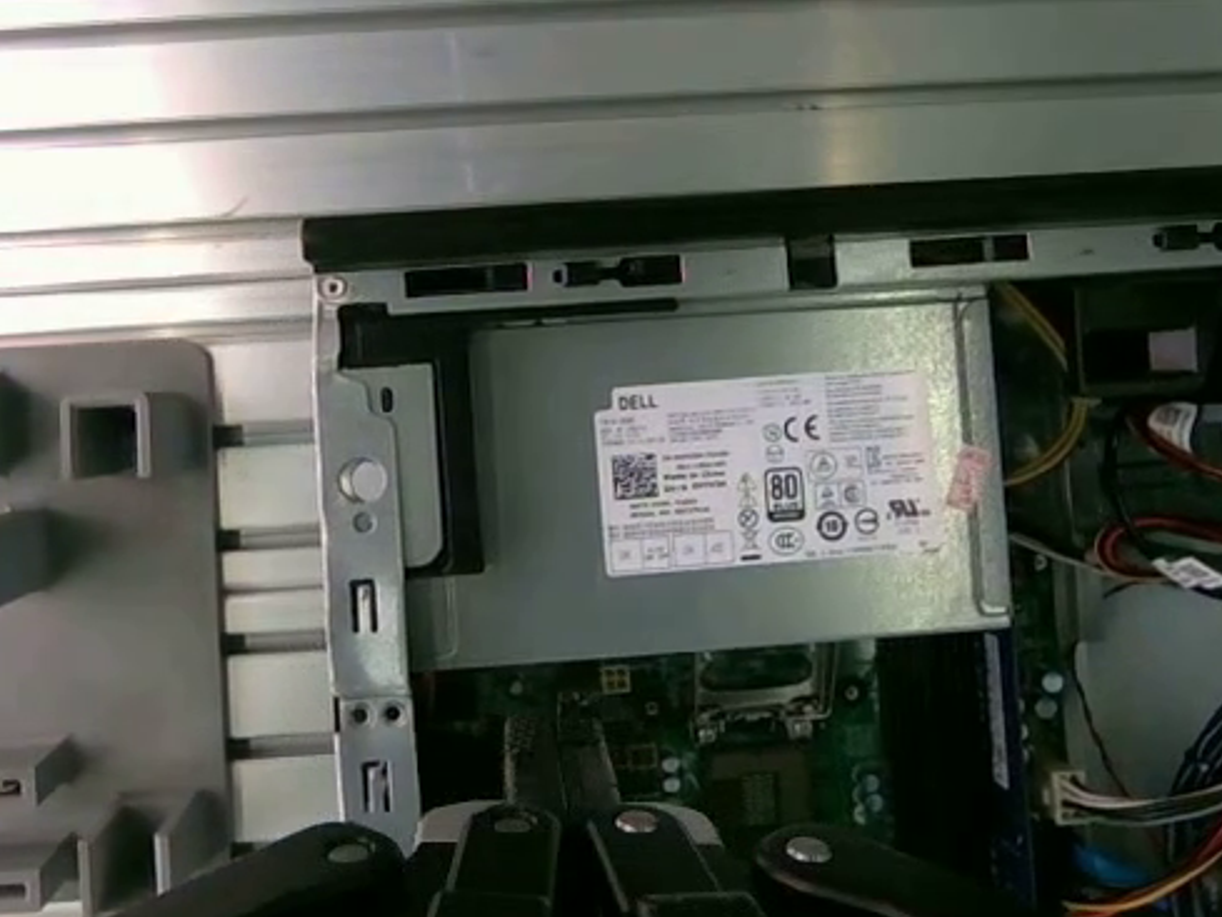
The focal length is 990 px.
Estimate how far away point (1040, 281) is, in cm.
22.2
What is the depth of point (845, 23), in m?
0.392
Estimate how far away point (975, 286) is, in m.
0.225
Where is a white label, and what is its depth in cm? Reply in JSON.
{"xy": [750, 470], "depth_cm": 22.5}
